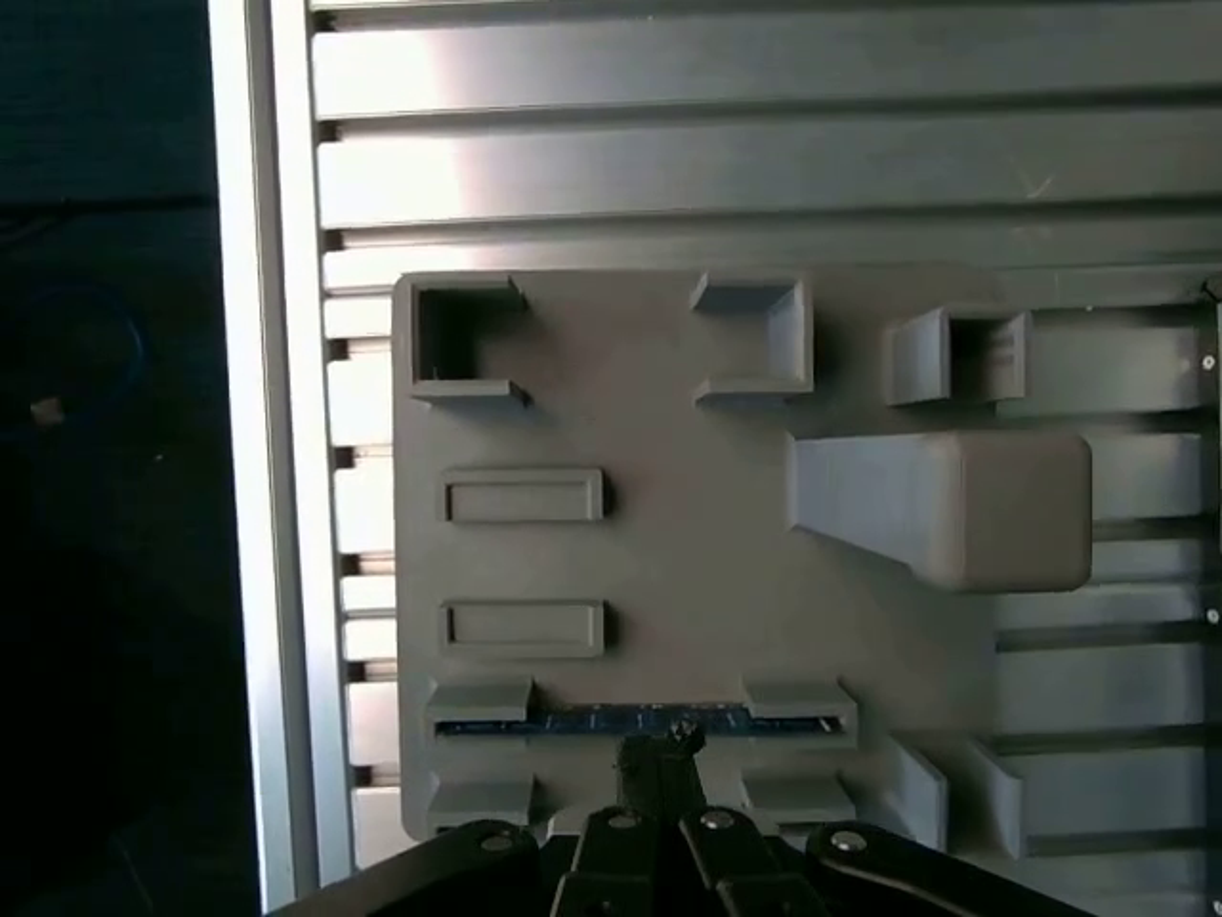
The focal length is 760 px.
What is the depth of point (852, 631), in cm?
27.4
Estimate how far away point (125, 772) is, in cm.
113.5
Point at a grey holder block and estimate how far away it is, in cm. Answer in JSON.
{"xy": [982, 511], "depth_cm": 13.3}
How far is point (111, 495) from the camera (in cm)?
112.4
